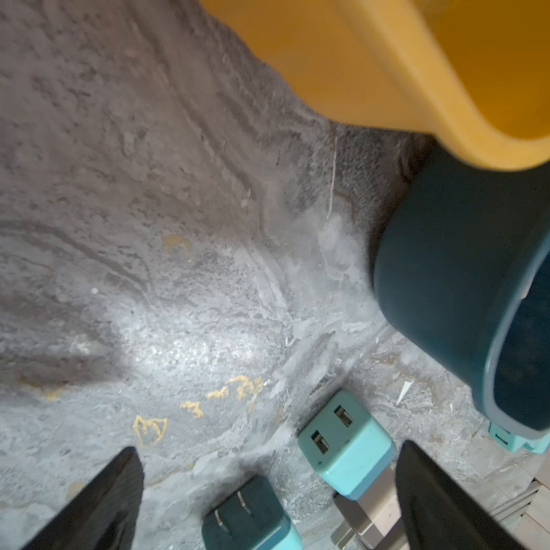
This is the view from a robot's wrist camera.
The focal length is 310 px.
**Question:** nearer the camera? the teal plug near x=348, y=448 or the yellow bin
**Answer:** the yellow bin

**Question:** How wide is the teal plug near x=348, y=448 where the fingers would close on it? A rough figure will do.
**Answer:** about 49 mm

